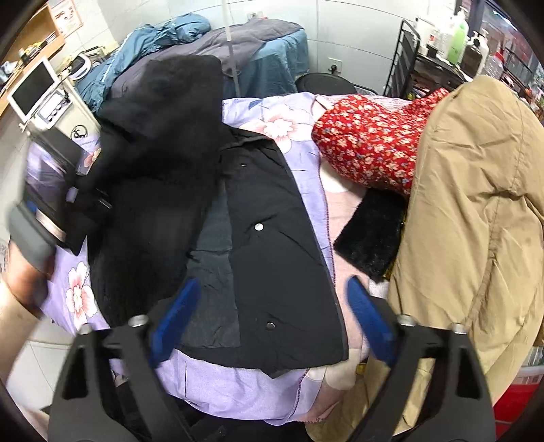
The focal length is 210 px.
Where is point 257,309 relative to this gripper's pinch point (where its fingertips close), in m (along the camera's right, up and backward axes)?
(-0.017, -0.065, -0.099)

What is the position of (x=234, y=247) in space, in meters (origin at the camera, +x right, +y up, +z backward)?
(-0.049, -0.033, -0.270)

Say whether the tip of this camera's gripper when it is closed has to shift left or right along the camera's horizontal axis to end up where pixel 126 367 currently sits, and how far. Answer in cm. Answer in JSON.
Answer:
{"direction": "left", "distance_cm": 4.8}

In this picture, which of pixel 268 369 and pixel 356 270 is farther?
pixel 356 270

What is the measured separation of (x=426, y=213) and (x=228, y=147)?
315mm

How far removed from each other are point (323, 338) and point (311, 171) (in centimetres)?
26.3

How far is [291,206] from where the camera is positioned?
11.47 inches

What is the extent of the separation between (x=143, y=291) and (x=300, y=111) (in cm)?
45.7

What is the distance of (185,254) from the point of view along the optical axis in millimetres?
266

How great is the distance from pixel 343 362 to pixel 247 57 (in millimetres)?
907

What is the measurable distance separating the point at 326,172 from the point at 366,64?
1.082 meters

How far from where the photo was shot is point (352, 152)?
26.8cm

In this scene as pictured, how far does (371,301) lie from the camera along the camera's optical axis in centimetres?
8.4

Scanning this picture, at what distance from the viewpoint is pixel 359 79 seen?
0.989 m

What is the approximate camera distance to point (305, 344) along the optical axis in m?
0.206

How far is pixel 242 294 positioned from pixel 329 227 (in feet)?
0.522

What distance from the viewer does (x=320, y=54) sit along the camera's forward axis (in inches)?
37.08

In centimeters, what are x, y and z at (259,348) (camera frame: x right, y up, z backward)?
(-1.4, -14.7, -21.2)

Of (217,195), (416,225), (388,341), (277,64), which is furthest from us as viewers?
(277,64)

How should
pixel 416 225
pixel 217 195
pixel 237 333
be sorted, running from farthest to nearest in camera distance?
pixel 217 195, pixel 237 333, pixel 416 225

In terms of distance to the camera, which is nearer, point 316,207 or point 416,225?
point 416,225

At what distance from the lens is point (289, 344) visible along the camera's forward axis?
0.209 metres

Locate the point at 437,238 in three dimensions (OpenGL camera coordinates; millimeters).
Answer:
(154, -16, -150)

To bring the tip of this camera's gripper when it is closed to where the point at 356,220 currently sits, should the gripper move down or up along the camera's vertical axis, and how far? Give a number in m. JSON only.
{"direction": "up", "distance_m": 0.038}

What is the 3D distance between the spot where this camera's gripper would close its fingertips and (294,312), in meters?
0.117

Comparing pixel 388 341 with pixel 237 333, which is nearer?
pixel 388 341

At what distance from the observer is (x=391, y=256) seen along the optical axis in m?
0.241
